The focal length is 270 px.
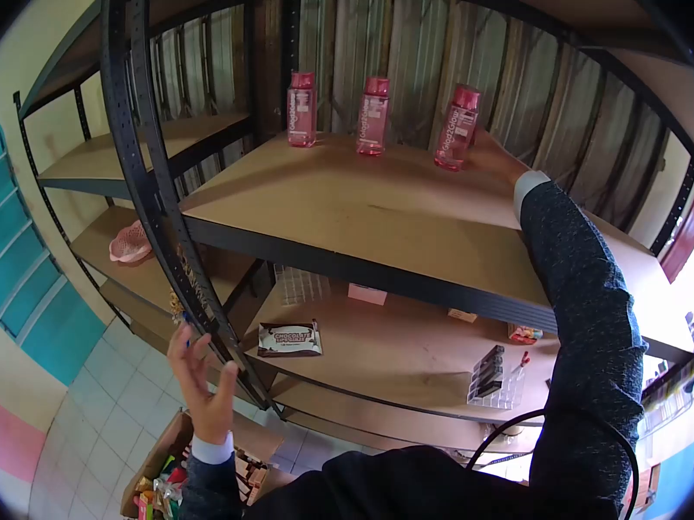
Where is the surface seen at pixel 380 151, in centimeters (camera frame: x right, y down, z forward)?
(6.7, -21.6, 49.6)

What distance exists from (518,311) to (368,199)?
0.256 metres

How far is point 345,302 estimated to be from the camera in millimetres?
743

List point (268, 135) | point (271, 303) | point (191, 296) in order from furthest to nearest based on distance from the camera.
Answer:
point (271, 303) → point (268, 135) → point (191, 296)

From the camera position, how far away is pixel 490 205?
0.401 m

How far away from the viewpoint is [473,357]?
644 mm

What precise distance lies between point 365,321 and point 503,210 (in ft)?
1.475

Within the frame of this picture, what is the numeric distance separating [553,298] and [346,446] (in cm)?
130.3

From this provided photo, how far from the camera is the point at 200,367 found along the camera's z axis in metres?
0.297

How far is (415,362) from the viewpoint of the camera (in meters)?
0.624

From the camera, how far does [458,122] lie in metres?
0.391

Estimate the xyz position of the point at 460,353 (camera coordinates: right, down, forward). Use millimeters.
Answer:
(312, 252, 651)

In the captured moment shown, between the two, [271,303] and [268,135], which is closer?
[268,135]

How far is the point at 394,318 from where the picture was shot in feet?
2.337

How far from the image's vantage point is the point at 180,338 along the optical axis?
0.835 ft

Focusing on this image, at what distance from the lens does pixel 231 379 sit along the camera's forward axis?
0.855ft

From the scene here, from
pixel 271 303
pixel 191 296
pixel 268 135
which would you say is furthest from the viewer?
pixel 271 303

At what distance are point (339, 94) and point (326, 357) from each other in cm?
74.1

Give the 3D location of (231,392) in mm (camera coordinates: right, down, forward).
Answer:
(-131, 149, 254)

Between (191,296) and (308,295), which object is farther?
(308,295)

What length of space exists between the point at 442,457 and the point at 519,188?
1329mm

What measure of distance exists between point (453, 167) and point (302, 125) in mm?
310
